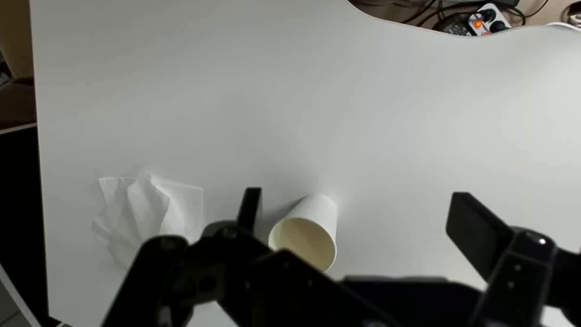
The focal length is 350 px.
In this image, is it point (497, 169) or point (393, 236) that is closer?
point (497, 169)

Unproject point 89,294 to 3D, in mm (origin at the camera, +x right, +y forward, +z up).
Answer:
(-434, 752, -283)

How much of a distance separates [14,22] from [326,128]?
0.994 meters

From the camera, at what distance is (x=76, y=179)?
0.660 metres

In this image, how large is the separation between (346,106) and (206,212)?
30.2 centimetres

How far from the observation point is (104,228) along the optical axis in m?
0.672

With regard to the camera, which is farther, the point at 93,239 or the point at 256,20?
the point at 93,239

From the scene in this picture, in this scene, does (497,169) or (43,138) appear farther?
(43,138)

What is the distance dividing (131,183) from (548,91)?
63.7 cm

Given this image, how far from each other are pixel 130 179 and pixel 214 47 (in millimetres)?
288

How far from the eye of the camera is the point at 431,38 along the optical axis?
42.6 cm

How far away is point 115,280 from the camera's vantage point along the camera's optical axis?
718 mm

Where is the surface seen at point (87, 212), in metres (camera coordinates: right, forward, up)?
(-0.397, 0.679, -0.096)

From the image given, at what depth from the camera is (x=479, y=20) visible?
0.416 m

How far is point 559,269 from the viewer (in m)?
0.111

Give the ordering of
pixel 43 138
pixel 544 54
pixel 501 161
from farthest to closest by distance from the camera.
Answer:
pixel 43 138, pixel 501 161, pixel 544 54

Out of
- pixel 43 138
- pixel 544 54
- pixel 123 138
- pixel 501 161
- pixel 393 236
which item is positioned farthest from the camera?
pixel 43 138

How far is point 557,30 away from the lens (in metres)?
0.390

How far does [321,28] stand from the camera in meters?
0.455

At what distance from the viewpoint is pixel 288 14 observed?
0.461m

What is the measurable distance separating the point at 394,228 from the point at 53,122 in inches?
24.52

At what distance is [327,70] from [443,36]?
0.147 m

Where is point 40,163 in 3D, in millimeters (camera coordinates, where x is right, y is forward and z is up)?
(-485, 676, 0)
